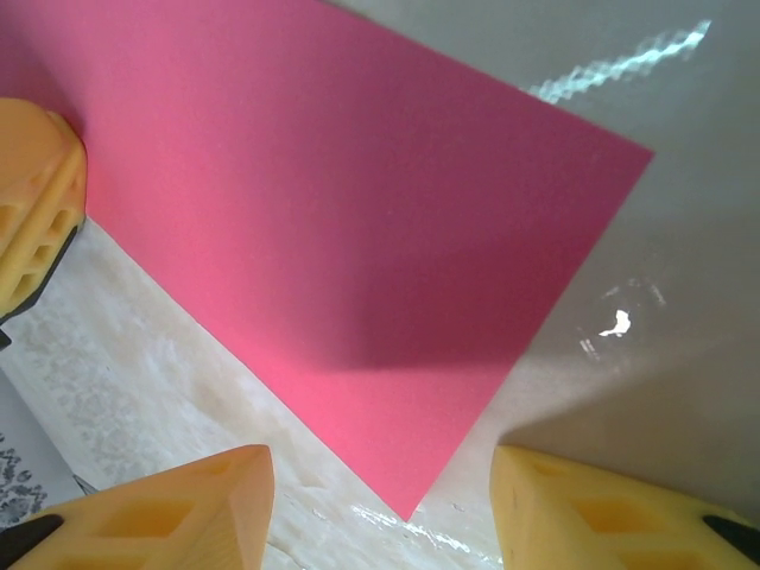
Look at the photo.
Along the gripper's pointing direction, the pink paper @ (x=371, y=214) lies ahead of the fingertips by 0.010 m.
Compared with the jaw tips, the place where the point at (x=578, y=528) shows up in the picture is lower.
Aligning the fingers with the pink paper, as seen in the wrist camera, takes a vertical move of 0.049 m up.
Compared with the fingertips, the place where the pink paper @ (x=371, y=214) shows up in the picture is higher.
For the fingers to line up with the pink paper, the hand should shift 0.002 m left.
